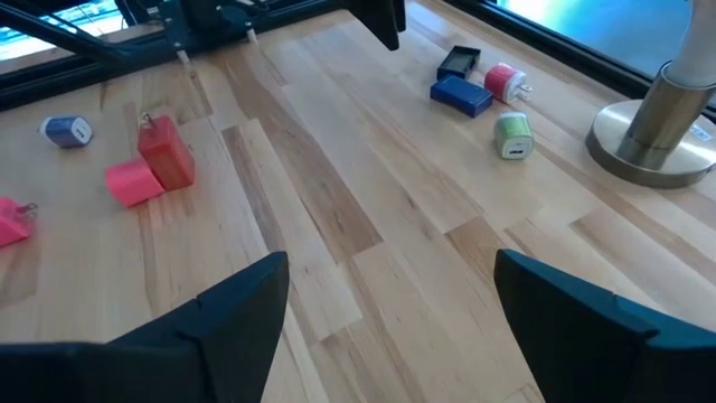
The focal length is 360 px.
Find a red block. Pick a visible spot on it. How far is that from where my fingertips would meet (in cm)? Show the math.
Where the fingertips would meet: at (401, 262), depth ~ 10.9 cm
Red block: at (162, 147), depth ~ 32.5 cm
Ahead = object depth - fingertip depth = 32.5 - 10.9 = 21.6 cm
Right of the fingertips ~ -19.4 cm
Down from the fingertips ~ -6.6 cm
Straight-line distance = sqrt(ahead**2 + right**2 + down**2) = sqrt(21.6**2 + (-19.4)**2 + (-6.6)**2) = 29.8 cm
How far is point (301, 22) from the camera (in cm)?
58.9
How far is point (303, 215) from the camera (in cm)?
32.4
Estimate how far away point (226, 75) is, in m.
0.499
